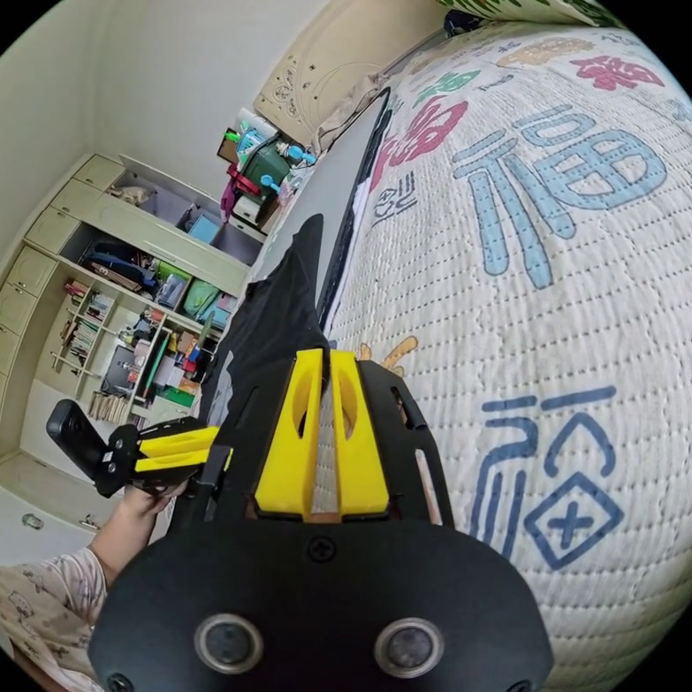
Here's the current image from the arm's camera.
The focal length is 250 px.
hey which is further back, the surface at column 261, row 198 or the surface at column 356, row 178
Reply in plain English.
Answer:
I'd go with the surface at column 261, row 198.
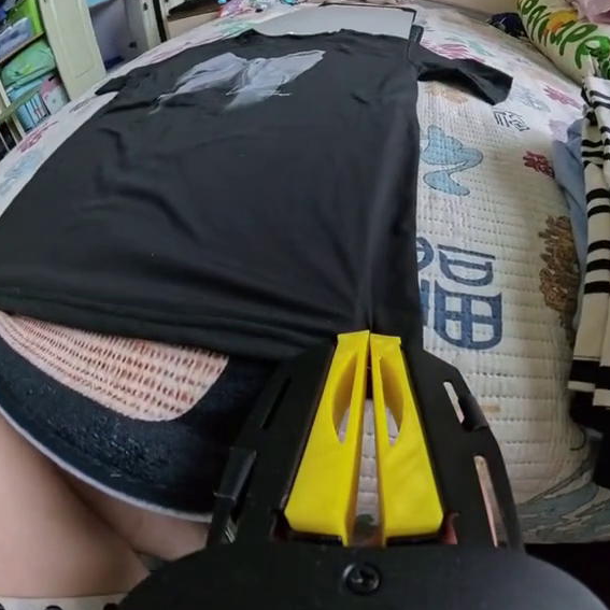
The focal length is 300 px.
hey which is further back, the surface at column 542, row 442 or the surface at column 117, row 215
Reply in plain English.
Answer:
I'd go with the surface at column 117, row 215.
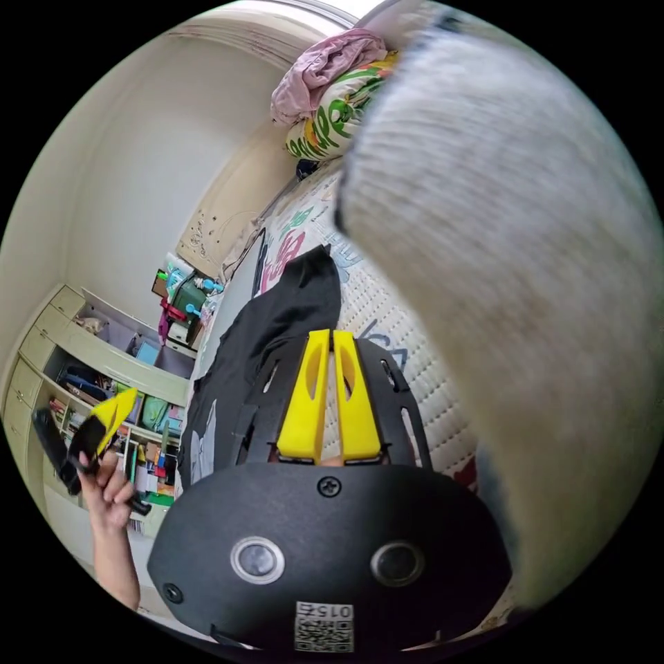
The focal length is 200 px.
hey which is further back, the surface at column 223, row 216 or the surface at column 177, row 328
Reply in plain English.
Answer:
I'd go with the surface at column 177, row 328.
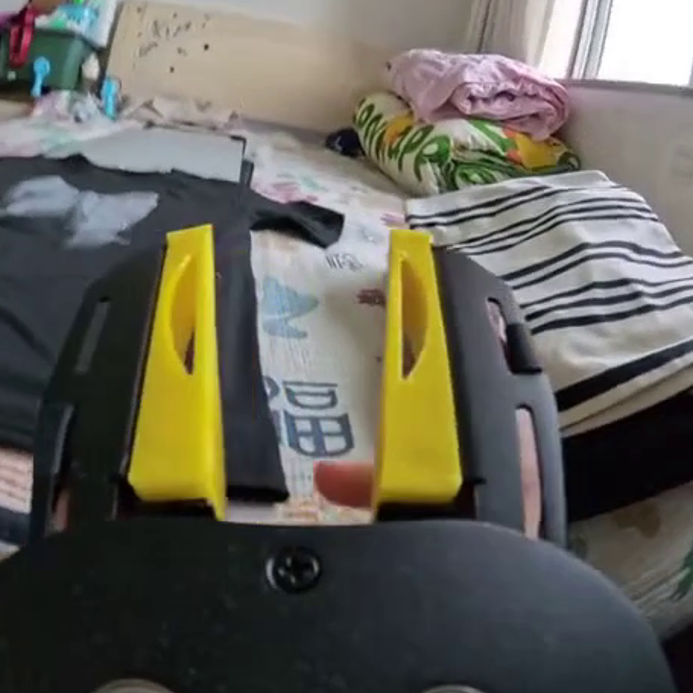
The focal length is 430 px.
hey which is further back, the surface at column 58, row 333 or the surface at column 22, row 429
Reply in plain English.
Answer:
I'd go with the surface at column 58, row 333.
